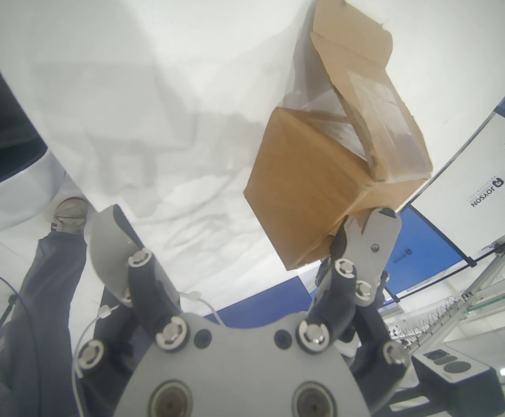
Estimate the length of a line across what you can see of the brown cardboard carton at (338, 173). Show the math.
Real size ≈ 16.6 cm
Edges: (300, 265), (391, 46)
Size in the image = √((391 - 300)² + (265 - 46)²) = 237 px
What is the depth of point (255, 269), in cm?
36.7
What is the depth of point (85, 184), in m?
0.11
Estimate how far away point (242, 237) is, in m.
0.24
